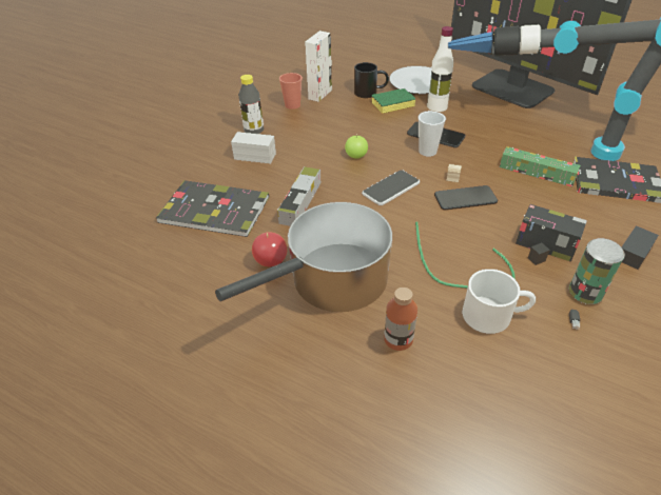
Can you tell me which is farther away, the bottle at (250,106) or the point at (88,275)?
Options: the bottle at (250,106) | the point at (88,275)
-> the bottle at (250,106)
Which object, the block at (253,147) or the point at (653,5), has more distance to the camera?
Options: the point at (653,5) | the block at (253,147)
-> the point at (653,5)
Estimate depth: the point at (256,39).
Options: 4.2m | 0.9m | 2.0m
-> 2.0m
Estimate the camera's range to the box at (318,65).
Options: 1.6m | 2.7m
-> 1.6m
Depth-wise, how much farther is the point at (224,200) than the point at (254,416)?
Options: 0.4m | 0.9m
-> 0.4m
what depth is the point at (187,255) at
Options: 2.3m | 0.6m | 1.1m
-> 1.1m
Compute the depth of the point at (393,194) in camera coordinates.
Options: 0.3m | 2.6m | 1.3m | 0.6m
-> 1.3m
